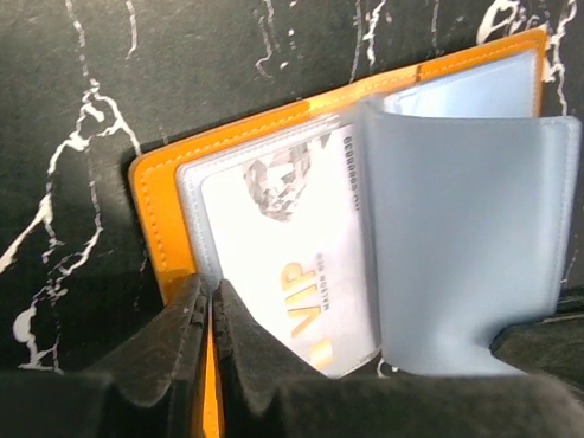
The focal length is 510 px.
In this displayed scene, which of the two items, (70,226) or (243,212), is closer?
(70,226)

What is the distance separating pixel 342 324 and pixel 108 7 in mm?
124

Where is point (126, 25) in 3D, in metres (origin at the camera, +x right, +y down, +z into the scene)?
(-0.041, -0.047, 0.121)

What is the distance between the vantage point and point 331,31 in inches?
6.15

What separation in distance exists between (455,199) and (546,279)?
0.110ft

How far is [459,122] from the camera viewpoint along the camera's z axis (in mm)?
146

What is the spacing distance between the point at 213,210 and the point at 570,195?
0.307 ft

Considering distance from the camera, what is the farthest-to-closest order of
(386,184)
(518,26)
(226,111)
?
1. (518,26)
2. (386,184)
3. (226,111)

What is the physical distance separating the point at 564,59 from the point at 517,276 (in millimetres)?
119

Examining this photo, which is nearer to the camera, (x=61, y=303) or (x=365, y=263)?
(x=61, y=303)

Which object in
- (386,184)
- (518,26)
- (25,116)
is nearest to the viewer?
(25,116)

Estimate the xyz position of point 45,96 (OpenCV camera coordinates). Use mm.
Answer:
(-58, -29, 114)

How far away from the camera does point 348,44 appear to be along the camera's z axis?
0.530 ft

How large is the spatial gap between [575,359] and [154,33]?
147 millimetres

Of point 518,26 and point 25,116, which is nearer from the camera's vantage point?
point 25,116

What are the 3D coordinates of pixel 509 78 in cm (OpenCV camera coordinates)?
(7.6, -5.0, 19.4)

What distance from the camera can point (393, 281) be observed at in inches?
7.00

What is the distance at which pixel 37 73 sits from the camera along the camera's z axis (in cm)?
11.2

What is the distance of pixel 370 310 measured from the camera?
189mm

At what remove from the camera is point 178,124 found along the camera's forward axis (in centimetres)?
13.6

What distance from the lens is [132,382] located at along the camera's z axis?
0.233 ft

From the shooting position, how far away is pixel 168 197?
5.35 inches

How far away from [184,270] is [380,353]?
0.332 feet
